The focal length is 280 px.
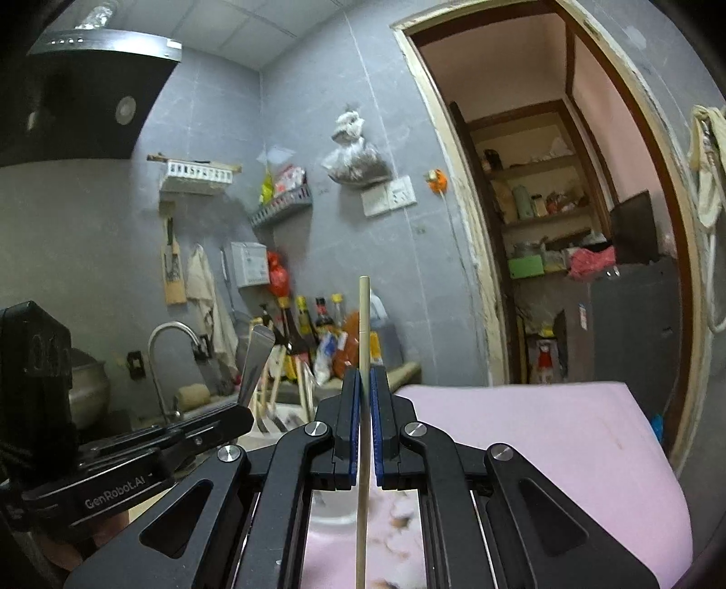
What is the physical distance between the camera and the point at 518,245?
1656 millimetres

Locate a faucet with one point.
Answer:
[154, 361]

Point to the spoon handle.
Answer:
[255,362]

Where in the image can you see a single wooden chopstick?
(363, 327)

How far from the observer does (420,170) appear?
29.04 inches

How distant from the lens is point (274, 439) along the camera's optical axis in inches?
8.71

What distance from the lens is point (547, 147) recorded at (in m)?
1.447

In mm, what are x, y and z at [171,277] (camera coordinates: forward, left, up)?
(729, 592, 77)

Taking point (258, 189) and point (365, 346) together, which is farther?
point (258, 189)

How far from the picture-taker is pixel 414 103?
70.7cm

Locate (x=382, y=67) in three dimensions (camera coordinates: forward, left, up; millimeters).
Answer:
(736, -80, 848)

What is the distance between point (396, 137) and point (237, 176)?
25.74 inches

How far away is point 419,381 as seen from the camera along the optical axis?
817mm

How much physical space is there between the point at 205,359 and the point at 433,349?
28.23 inches

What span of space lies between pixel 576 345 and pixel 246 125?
1.851 metres

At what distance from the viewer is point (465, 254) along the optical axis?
27.96 inches

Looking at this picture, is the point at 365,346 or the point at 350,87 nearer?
the point at 365,346

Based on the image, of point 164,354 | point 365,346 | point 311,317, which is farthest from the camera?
point 311,317

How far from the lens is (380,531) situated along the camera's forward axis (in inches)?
8.15

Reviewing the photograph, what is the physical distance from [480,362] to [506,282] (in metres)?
0.964
